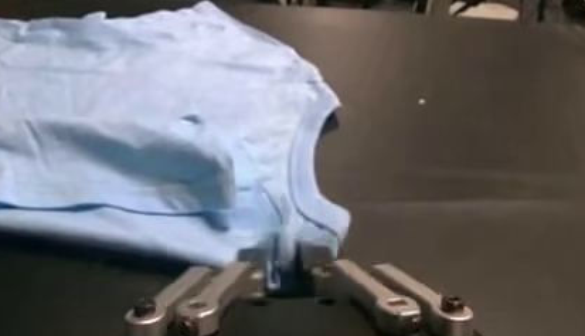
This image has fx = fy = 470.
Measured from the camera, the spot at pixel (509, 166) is 33.4 cm away.
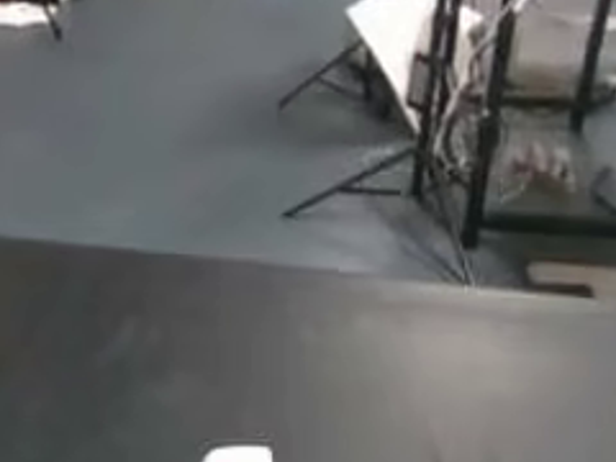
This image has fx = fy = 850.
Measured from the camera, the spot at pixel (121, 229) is 240.1 cm away.
